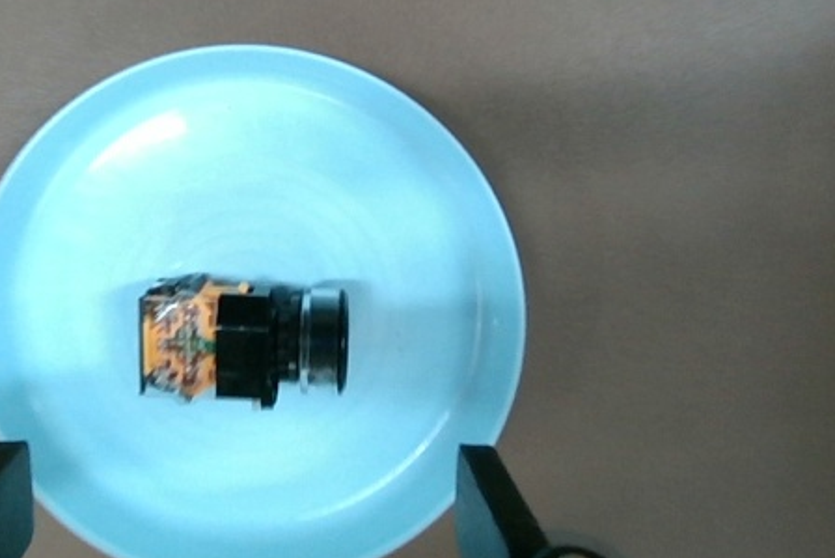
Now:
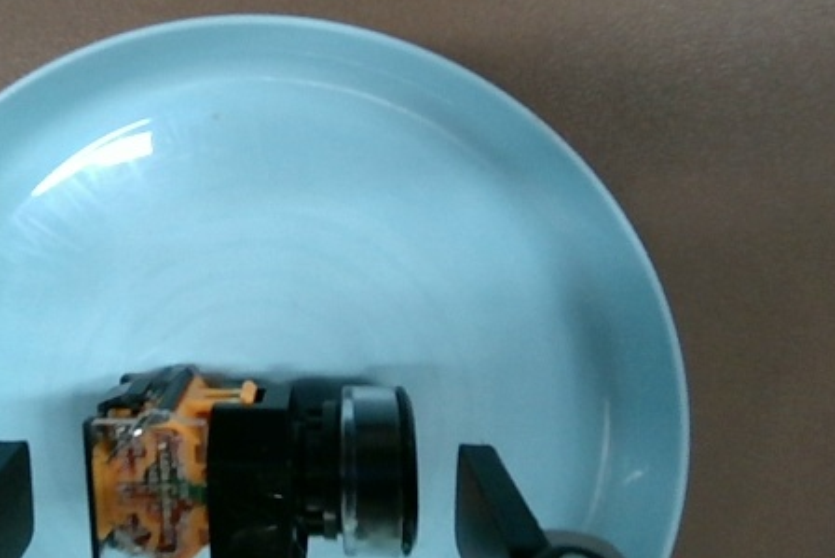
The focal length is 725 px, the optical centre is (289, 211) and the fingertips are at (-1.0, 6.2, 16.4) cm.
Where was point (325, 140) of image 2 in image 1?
[302, 128]
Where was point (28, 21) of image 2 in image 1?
[105, 38]
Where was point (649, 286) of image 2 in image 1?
[505, 235]
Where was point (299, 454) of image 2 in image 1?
[274, 327]
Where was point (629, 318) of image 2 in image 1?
[494, 259]
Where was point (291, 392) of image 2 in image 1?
[271, 291]
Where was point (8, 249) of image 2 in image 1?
[86, 190]
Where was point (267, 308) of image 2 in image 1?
[258, 238]
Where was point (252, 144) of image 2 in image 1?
[253, 128]
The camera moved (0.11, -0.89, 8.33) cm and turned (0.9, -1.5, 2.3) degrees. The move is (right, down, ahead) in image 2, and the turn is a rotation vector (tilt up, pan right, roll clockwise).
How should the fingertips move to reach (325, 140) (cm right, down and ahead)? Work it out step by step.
Match in image 1: (302, 128)
Lens distortion: small
Without the rotation = (302, 128) rotated by (-0.9, 1.5, -2.3) degrees = (318, 139)
Parallax in x = 318 - 325 = -7 px, too small to triangulate
Depth by eye ≈ 15.8 cm
Right of the camera = (x - centre x) * depth / focal length = (325 - 289) * 15.8 / 725 = 0.8 cm
Down from the camera = (y - centre y) * depth / focal length = (140 - 211) * 15.8 / 725 = -1.5 cm
From the fingertips = (right, down, depth) - fingertips = (0.8, -1.5, 15.8) - (-1.0, 6.2, 16.4) = (1.8, -7.7, -0.6) cm
Between the fingers? no
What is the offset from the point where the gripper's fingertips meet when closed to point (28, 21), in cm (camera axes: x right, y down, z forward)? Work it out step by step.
Match in image 1: (105, 38)
Lens distortion: small
Without the rotation = (105, 38) rotated by (-0.9, 1.5, -2.3) degrees = (119, 58)
Parallax in x = 119 - 28 = 91 px
Pixels from centre = 119 - 289 = -170 px
Depth = (focal length * move right - pixels from centre * move ahead) / parallax = (725 * 0.11 - (-170) * 8.33) / 91 = (79.75 - (-1416.1)) / 91 = 1495.85 / 91 = 16.4 cm
Right of the camera = (x - centre x) * depth / focal length = (28 - 289) * 16.4 / 725 = -5.9 cm
Down from the camera = (y - centre y) * depth / focal length = (21 - 211) * 16.4 / 725 = -4.3 cm
From the fingertips = (right, down, depth) - fingertips = (-5.9, -4.3, 16.4) - (-1.0, 6.2, 16.4) = (-4.9, -10.5, 0.0) cm
Between the fingers? no
